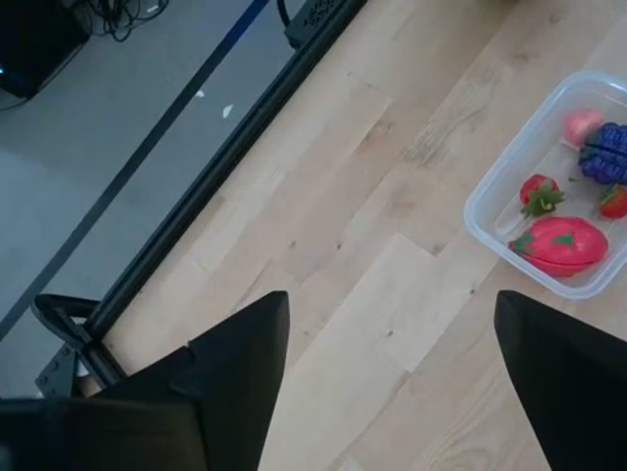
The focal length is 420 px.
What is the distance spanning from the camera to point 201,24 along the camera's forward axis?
1.869 metres

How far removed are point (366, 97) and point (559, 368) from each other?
0.428 m

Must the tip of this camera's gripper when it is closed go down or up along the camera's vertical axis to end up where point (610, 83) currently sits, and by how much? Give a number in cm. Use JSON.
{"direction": "up", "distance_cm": 14.4}

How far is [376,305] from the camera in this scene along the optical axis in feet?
1.312

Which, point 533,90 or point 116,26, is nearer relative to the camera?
point 533,90

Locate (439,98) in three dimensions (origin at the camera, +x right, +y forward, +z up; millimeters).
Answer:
(132, 430, 142)

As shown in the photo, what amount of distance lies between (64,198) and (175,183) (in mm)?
584

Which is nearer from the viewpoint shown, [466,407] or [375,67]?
[466,407]

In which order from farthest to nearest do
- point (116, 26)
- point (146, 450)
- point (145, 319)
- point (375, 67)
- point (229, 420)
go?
point (116, 26) → point (145, 319) → point (375, 67) → point (229, 420) → point (146, 450)

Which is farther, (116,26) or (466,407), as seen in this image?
(116,26)

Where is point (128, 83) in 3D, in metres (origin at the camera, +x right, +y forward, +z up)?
(-0.812, 1.963, 0.674)

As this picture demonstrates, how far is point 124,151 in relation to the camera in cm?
185.6

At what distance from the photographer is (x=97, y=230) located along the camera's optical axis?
5.877 feet

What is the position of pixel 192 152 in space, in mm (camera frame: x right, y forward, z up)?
(-464, 1701, 322)

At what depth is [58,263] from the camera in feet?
6.006

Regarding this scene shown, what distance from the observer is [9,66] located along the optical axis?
2102mm

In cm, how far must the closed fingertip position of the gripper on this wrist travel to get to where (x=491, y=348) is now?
28.6

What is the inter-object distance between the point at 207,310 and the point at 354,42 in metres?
0.346

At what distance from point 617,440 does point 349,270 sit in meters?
0.360

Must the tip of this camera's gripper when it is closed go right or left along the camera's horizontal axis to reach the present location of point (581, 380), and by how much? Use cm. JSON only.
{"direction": "right", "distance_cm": 2.5}

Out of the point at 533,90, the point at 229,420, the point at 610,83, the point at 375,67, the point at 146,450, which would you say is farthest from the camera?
the point at 375,67

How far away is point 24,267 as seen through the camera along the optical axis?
190.6cm

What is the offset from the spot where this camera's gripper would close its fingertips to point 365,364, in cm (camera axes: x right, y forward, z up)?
(2.7, 28.2, -10.0)

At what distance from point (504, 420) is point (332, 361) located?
16.0cm

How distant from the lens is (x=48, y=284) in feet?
5.962

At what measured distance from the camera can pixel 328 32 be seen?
0.491 meters

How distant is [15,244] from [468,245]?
2.140 meters
